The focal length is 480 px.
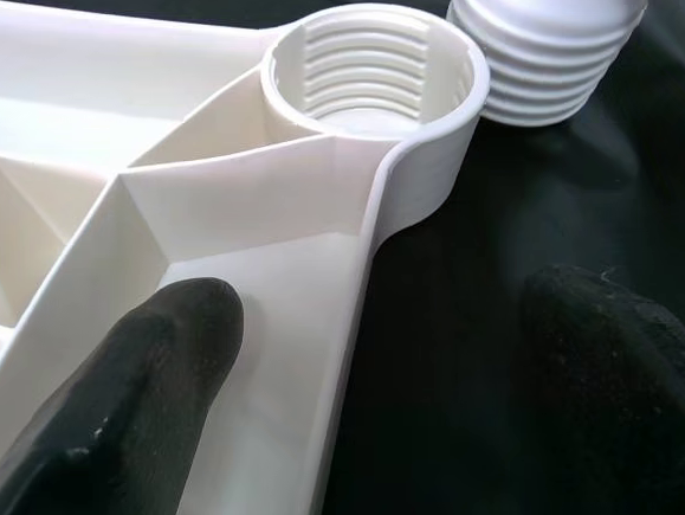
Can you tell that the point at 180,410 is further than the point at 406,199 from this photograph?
No

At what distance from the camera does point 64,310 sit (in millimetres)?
83

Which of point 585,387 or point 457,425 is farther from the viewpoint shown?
point 457,425

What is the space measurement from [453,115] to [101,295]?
0.082 metres

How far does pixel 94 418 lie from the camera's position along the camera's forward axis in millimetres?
55

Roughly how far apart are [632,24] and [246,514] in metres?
0.146

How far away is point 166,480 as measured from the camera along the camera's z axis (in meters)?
0.067

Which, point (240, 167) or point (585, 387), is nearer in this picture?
point (585, 387)

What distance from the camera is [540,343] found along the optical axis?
87 mm

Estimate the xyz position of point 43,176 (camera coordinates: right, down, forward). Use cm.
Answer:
(-6.5, -1.7, 10.3)

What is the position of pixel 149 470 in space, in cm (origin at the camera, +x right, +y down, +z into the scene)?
(-2.5, 2.7, 6.1)

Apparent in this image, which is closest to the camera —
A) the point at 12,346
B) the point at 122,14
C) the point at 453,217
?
the point at 12,346

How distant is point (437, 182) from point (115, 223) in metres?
0.073

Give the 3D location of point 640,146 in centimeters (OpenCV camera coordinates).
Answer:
(9.0, -3.3, 14.3)

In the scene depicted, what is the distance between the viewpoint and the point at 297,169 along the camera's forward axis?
104 millimetres

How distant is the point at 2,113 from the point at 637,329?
17.5cm

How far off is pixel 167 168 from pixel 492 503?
90 millimetres

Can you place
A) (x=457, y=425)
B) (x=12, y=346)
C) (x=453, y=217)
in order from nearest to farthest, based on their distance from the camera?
(x=12, y=346) < (x=457, y=425) < (x=453, y=217)

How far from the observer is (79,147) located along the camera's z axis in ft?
0.449

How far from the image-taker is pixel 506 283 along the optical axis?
0.117 m

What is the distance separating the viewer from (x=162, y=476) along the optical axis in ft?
0.214

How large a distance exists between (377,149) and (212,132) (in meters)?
0.045

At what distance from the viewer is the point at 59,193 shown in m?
0.105
